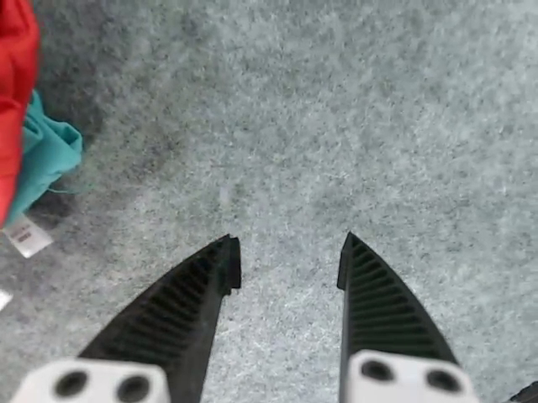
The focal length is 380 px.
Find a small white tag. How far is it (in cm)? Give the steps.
Position in the image: (27, 237)
Endpoints: (15, 246), (38, 226)
Apparent span = √((38 − 15)² + (246 − 226)²) = 30 px
Physical span ≈ 1.2 cm
Depth = focal length × physical span / apparent span = 380 × 1.2 / 30 = 15.2 cm
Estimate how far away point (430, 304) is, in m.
0.177
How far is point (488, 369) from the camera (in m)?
0.190
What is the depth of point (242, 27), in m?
0.134
